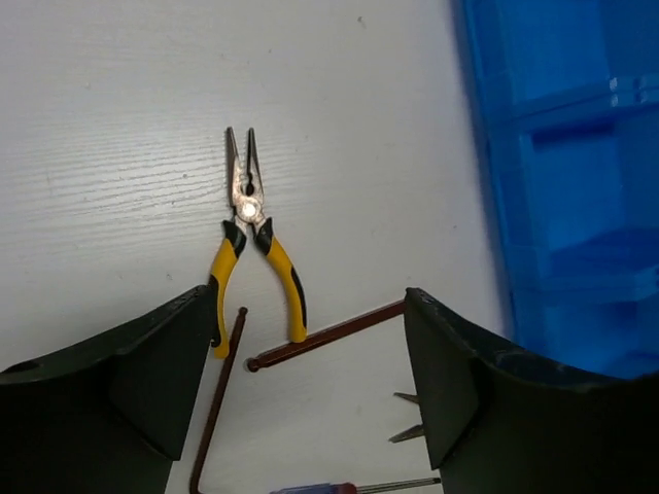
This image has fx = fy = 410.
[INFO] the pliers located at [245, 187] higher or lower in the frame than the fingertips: higher
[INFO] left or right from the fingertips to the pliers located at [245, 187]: left
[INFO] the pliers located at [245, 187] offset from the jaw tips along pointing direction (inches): 5.7
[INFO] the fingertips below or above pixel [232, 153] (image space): below
